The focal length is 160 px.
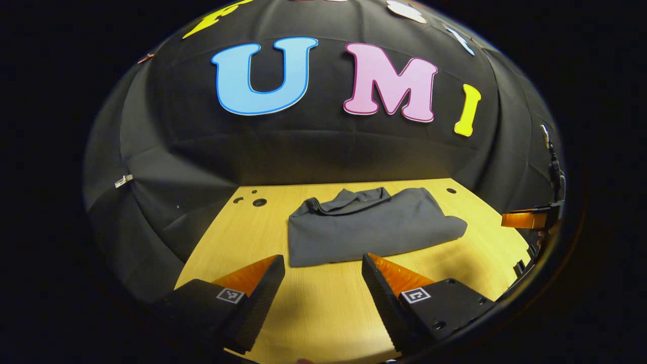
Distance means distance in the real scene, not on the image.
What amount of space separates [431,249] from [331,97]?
560 millimetres

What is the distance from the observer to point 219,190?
0.607 m

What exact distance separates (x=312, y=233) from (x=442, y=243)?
35.8 centimetres

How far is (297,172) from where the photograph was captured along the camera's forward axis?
24.08 inches

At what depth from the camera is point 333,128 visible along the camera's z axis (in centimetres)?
49.5

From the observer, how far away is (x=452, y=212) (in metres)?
0.446

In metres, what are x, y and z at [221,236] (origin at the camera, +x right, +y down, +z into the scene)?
(-0.302, 0.174, 0.394)

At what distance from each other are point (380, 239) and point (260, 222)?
0.351m

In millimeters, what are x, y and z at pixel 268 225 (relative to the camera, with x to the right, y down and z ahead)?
(-164, 135, 455)

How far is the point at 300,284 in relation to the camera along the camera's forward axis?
266mm

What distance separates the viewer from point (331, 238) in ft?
1.233

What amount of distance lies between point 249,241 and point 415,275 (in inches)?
16.17

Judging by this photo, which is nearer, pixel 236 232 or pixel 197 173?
pixel 236 232

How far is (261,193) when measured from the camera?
0.618 m

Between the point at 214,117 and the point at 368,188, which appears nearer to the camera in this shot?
the point at 214,117

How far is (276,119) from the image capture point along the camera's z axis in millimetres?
451

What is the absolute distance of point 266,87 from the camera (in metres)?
0.375

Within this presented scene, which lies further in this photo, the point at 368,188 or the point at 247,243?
the point at 368,188

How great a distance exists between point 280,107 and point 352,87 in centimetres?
23.2

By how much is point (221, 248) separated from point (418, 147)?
2.560ft

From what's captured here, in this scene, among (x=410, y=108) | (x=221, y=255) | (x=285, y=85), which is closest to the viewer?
(x=221, y=255)

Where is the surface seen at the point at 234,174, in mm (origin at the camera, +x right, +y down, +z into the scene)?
(-360, -51, 593)

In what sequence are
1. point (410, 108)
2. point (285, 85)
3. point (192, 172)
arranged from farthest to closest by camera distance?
point (192, 172)
point (410, 108)
point (285, 85)
